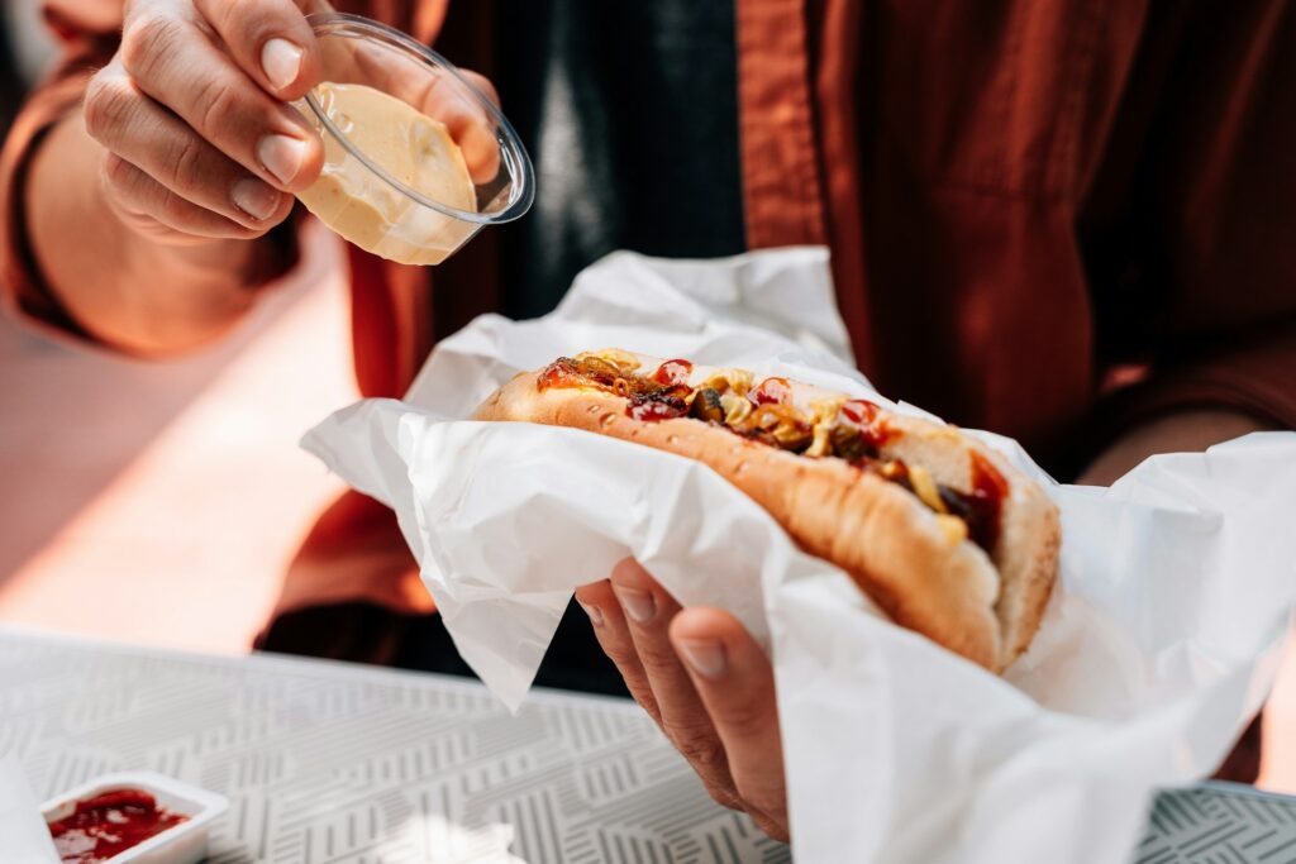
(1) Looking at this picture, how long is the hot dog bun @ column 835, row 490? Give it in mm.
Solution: 126 mm
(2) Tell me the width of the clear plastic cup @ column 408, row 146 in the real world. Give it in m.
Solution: 0.069 m
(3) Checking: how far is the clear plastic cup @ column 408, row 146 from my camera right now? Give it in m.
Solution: 0.420 m
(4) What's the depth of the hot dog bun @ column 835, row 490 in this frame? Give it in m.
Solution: 0.367 m
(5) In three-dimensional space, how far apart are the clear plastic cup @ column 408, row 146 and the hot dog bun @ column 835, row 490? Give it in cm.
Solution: 14.3 cm
